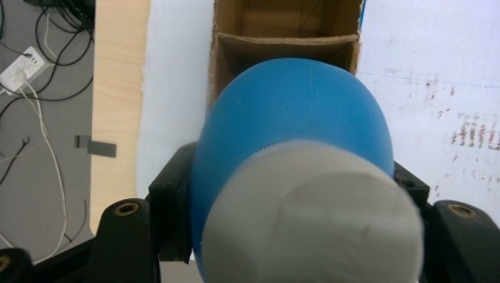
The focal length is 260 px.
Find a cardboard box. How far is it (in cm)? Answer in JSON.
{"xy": [265, 30], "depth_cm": 32.1}
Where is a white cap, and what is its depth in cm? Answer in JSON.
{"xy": [313, 221], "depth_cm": 5.7}
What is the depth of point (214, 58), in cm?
17.7
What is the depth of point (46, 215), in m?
1.15
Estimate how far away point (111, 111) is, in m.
0.38
